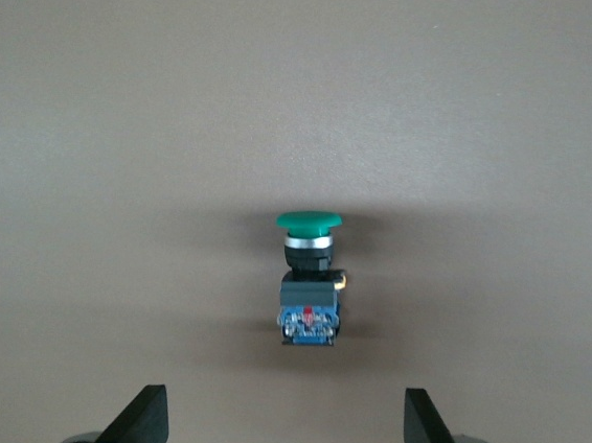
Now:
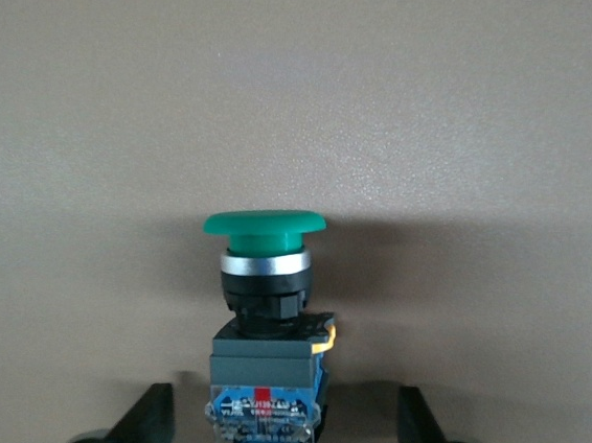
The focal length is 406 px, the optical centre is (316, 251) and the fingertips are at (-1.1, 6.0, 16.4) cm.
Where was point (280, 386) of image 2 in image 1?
[317, 306]
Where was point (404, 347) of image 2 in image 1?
[387, 289]
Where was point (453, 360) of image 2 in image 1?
[422, 300]
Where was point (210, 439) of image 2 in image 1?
[278, 336]
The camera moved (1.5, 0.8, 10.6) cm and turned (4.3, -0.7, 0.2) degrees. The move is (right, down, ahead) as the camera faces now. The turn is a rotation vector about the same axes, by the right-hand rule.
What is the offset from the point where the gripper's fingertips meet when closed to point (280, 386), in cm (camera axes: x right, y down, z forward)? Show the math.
In image 1: (317, 306)
Lens distortion: small
With the camera's turn undone = (317, 306) rotated by (-4.3, 0.7, -0.2) degrees = (322, 337)
Parallax in y = 337 - 386 = -49 px
Pixels from centre = 337 - 251 = 86 px
Depth = (focal length * move down - pixels from centre * move ahead) / parallax = (406 * 0.8 - 86 * 10.6) / (-49) = (324.8 - 911.6) / (-49) = -586.8 / (-49) = 12.0 cm
Right of the camera = (x - centre x) * depth / focal length = (280 - 316) * 12.0 / 406 = -1.1 cm
Down from the camera = (y - centre y) * depth / focal length = (386 - 251) * 12.0 / 406 = 4.0 cm
Offset = (right, down, depth) - fingertips = (-1.1, 4.0, 12.0) - (-1.1, 6.0, 16.4) = (0.0, -2.0, -4.4) cm
Between the fingers? no
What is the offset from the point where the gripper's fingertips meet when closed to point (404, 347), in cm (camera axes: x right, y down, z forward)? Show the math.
In image 1: (387, 289)
Lens distortion: small
With the camera's turn undone = (387, 289) rotated by (-4.3, 0.7, -0.2) degrees = (393, 320)
Parallax in y = 320 - 347 = -27 px
Pixels from centre = 320 - 251 = 69 px
Depth = (focal length * move down - pixels from centre * move ahead) / parallax = (406 * 0.8 - 69 * 10.6) / (-27) = (324.8 - 731.4) / (-27) = -406.6 / (-27) = 15.1 cm
Right of the camera = (x - centre x) * depth / focal length = (404 - 316) * 15.1 / 406 = 3.3 cm
Down from the camera = (y - centre y) * depth / focal length = (347 - 251) * 15.1 / 406 = 3.6 cm
Offset = (right, down, depth) - fingertips = (3.3, 3.6, 15.1) - (-1.1, 6.0, 16.4) = (4.4, -2.4, -1.3) cm
Between the fingers? no
